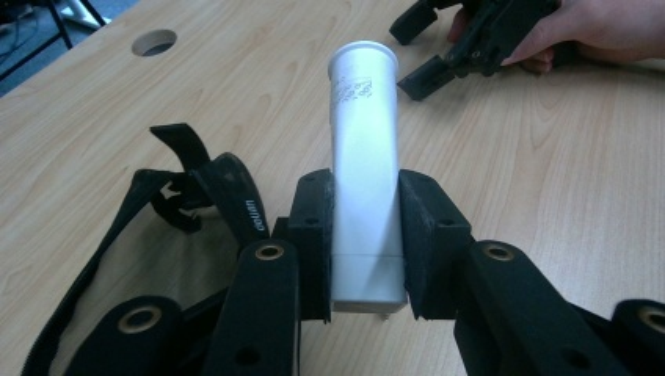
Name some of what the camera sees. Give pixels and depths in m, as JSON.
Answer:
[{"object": "white tube", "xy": [364, 169], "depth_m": 0.106}, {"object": "black strap", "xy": [223, 196], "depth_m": 0.164}]

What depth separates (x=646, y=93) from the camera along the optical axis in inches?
10.78

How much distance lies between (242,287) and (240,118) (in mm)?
251

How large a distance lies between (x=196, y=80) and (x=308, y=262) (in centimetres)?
30.2

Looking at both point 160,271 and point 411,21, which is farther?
point 411,21

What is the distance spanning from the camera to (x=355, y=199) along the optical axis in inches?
3.93

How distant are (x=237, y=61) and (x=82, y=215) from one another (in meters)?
0.193

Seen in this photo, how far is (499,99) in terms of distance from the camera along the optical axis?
28.2cm

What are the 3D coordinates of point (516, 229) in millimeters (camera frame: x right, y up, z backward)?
(119, -26, -218)

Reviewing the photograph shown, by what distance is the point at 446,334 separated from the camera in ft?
0.616

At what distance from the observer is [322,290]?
0.081 metres

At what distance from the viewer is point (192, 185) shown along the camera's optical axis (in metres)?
0.202

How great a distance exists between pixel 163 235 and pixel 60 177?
11.8 centimetres

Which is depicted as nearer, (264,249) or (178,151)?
(264,249)

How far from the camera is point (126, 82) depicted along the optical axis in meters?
0.335

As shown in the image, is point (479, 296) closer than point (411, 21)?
Yes

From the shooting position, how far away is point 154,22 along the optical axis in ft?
1.287

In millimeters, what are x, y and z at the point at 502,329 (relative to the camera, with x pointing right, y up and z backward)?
(28, -23, -56)
